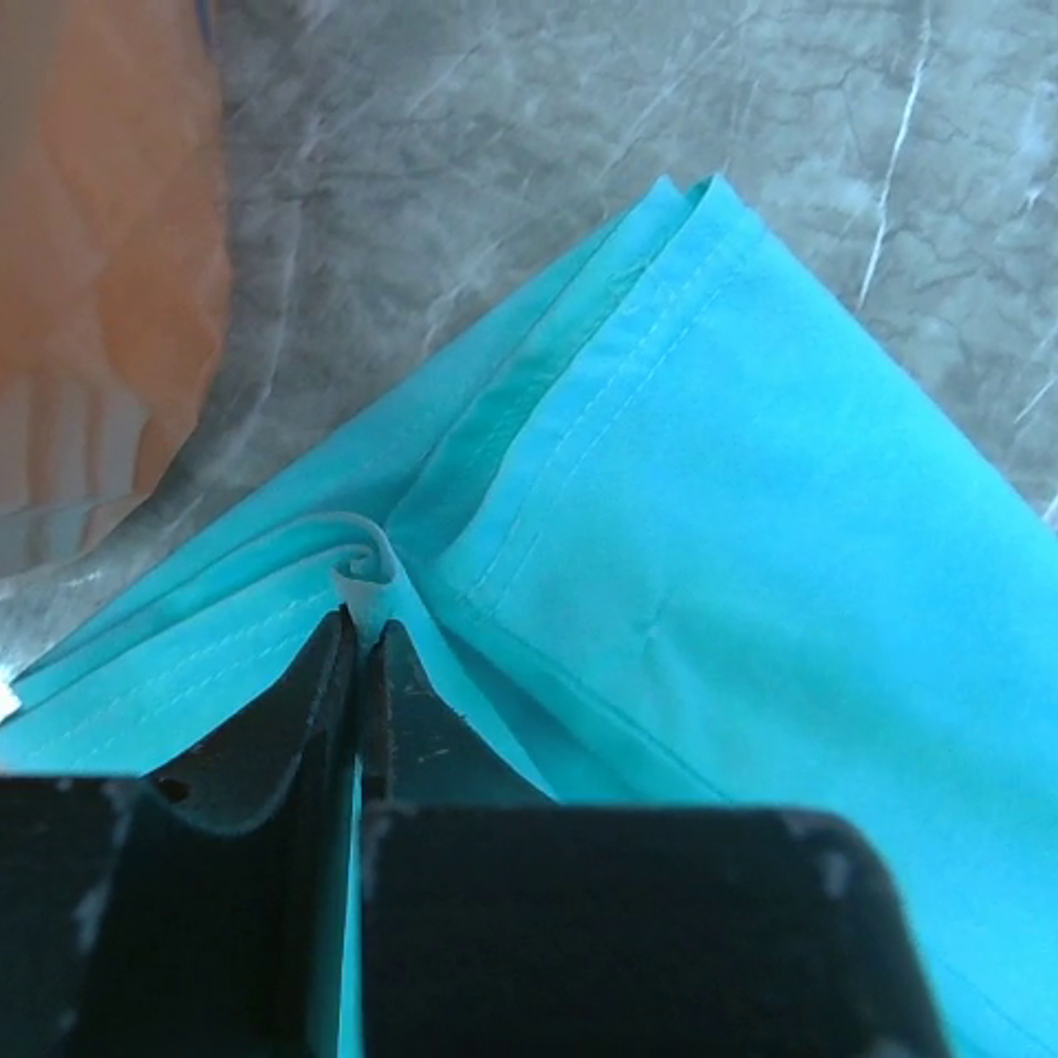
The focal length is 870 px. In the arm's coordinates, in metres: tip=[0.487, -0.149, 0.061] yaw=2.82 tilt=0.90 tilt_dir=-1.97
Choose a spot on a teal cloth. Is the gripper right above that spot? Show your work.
Teal cloth: at (682, 541)
Going straight down, the gripper lands at: (359, 617)
Error right in the picture ≈ 0.072 m
Error up in the picture ≈ 0.018 m
Picture right, in the arm's axes = (cos(yaw), sin(yaw)) = (cos(2.82), sin(2.82)) = (-0.949, 0.316)
Picture up, in the arm's axes = (-sin(yaw), cos(yaw)) = (-0.316, -0.949)
Move = error right · picture right + error up · picture up = 0.072 · (-0.949, 0.316) + 0.018 · (-0.316, -0.949) = (-0.074, 0.006) m
Goal = tip + move = (0.487, -0.149) + (-0.074, 0.006) = (0.413, -0.143) m
Distance to move = √((-0.074)² + 0.006²) = 0.074 m
Lined up (within 0.02 m)? 0.074 ≥ 0.02, so no
